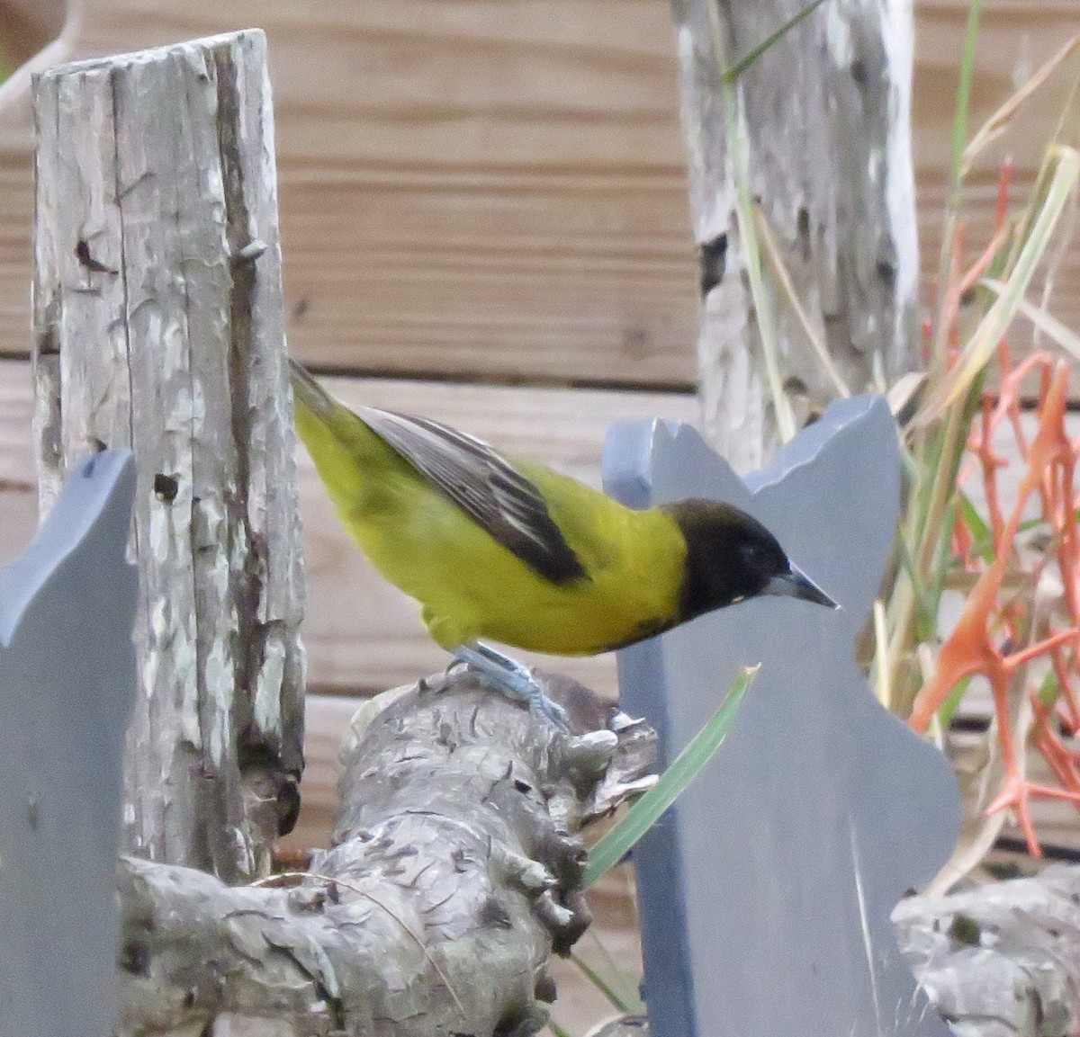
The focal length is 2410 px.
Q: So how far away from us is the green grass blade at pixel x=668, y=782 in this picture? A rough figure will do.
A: 600mm, roughly.
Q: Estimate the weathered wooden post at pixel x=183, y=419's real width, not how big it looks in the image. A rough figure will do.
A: Roughly 66mm.
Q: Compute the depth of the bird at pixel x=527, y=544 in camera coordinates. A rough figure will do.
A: 866mm or so.
